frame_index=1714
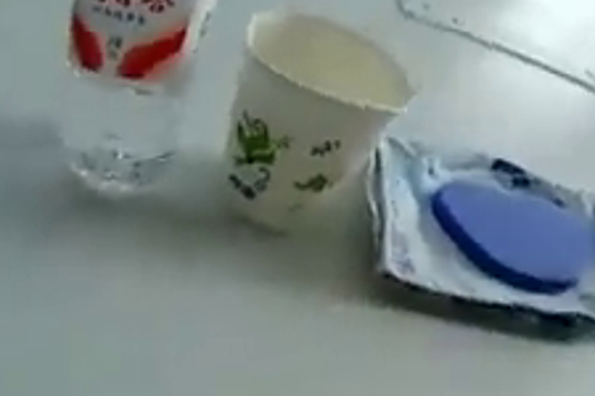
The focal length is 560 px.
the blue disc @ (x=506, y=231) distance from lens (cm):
30.2
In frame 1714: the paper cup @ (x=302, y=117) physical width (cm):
6.0
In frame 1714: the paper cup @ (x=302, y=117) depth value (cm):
20.6
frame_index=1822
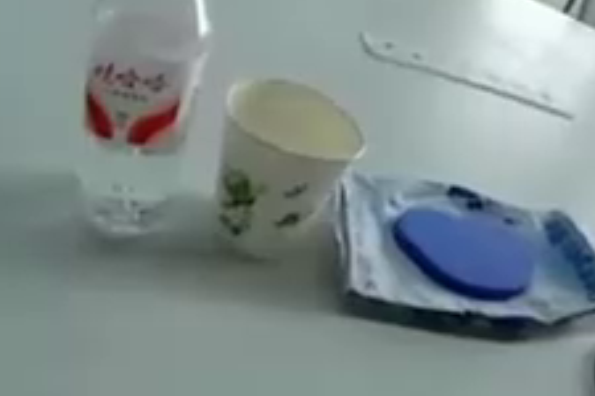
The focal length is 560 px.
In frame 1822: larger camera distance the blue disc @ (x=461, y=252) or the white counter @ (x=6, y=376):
blue disc
